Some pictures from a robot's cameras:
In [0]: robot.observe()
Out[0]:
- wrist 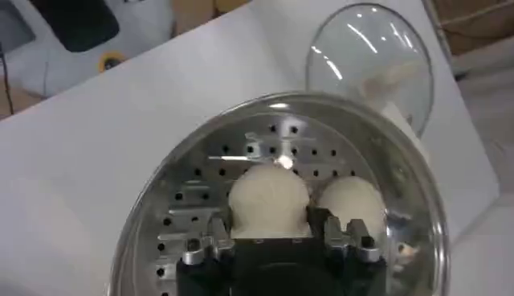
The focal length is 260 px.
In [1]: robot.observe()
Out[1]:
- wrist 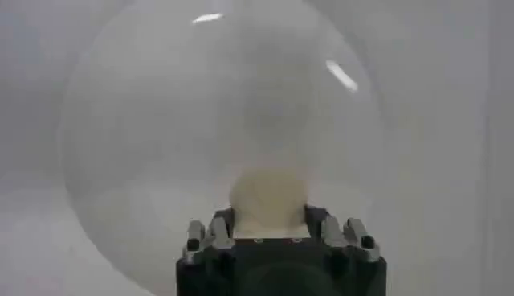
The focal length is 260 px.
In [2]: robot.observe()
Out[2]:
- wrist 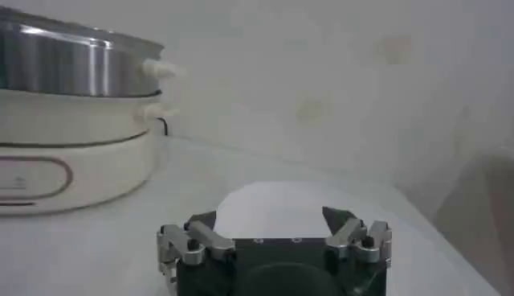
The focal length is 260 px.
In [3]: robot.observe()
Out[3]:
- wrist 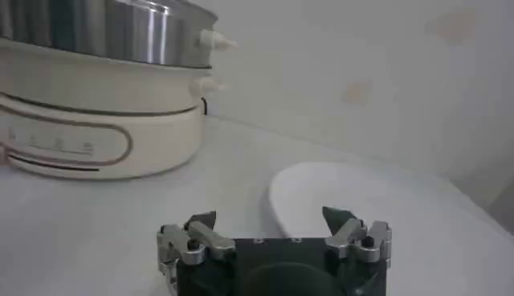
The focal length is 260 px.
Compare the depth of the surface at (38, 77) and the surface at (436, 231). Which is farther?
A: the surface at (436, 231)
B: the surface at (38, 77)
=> A: the surface at (436, 231)
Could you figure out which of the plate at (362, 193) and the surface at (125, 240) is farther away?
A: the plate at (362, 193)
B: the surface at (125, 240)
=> A: the plate at (362, 193)
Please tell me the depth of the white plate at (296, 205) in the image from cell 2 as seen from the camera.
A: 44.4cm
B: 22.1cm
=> A: 44.4cm
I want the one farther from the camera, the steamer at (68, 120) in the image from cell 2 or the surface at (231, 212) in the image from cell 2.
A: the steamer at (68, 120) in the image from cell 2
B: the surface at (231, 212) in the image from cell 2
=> B: the surface at (231, 212) in the image from cell 2
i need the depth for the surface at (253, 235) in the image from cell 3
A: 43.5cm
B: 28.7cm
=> B: 28.7cm
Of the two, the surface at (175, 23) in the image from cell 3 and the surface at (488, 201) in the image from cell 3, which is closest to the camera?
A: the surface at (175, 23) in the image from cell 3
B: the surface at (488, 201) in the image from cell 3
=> A: the surface at (175, 23) in the image from cell 3
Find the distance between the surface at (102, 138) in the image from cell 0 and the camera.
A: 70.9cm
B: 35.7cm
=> B: 35.7cm
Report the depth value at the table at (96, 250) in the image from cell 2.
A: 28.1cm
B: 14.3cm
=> A: 28.1cm
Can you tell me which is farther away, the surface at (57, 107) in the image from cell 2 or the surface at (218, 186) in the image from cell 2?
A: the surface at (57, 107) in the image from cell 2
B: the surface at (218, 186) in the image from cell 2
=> B: the surface at (218, 186) in the image from cell 2
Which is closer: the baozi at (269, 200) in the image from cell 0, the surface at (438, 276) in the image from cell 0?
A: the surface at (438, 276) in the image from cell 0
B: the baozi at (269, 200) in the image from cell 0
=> B: the baozi at (269, 200) in the image from cell 0
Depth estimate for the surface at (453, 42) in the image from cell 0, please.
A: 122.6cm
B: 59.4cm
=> A: 122.6cm
